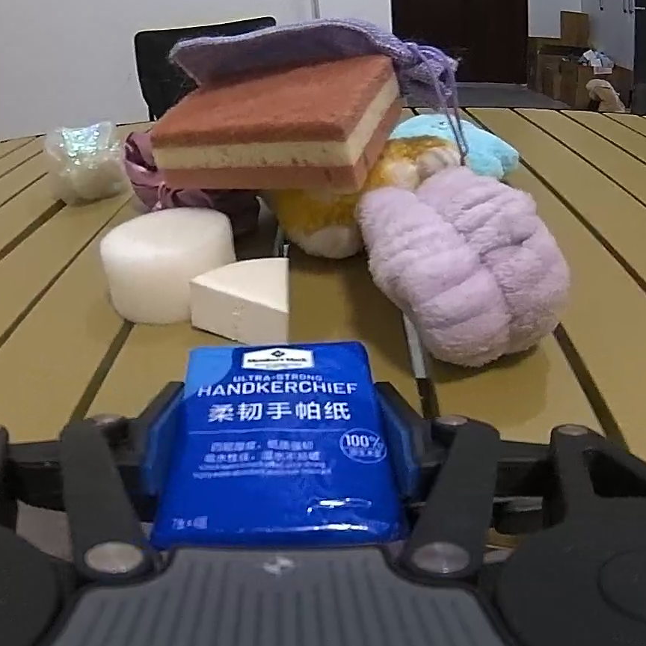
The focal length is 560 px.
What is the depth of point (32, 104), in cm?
179.7
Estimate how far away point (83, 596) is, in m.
0.047
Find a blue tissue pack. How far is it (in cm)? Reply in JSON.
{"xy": [280, 457], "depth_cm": 10.3}
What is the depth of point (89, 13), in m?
1.650
